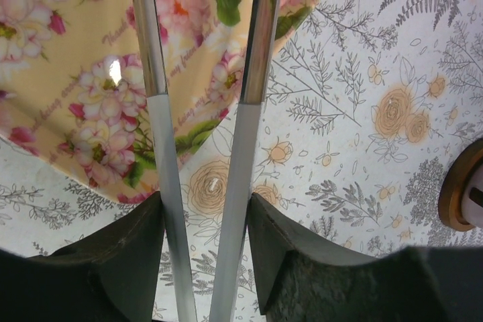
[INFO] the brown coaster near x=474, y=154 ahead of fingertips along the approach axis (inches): 4.6
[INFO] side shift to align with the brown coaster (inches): right by 10.9
